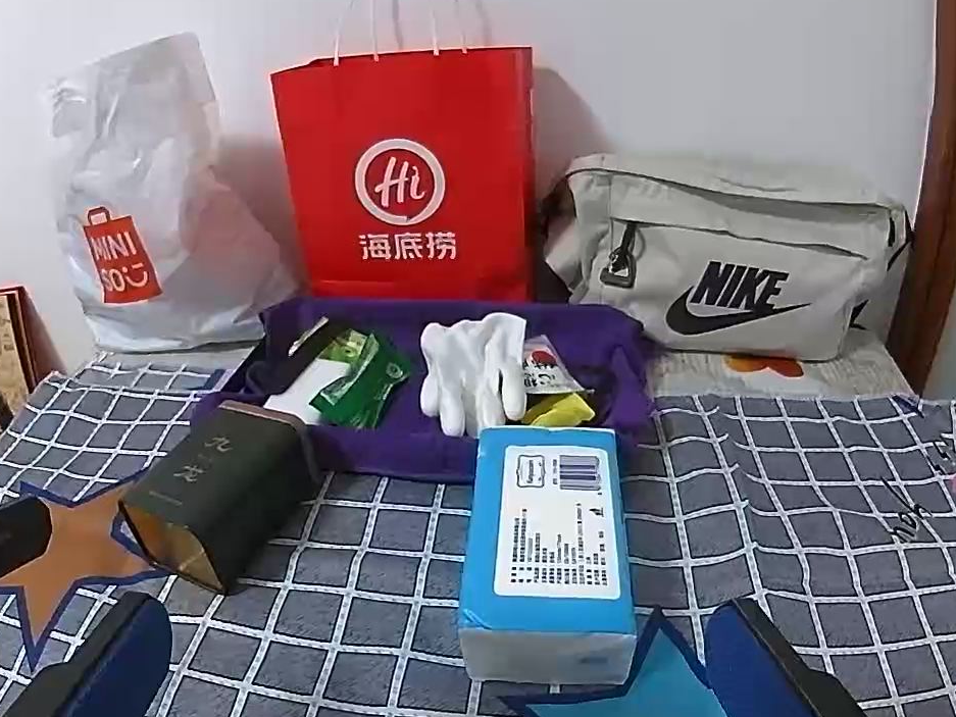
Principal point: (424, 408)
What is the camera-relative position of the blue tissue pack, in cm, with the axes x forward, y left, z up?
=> (29.6, -5.4, -9.4)
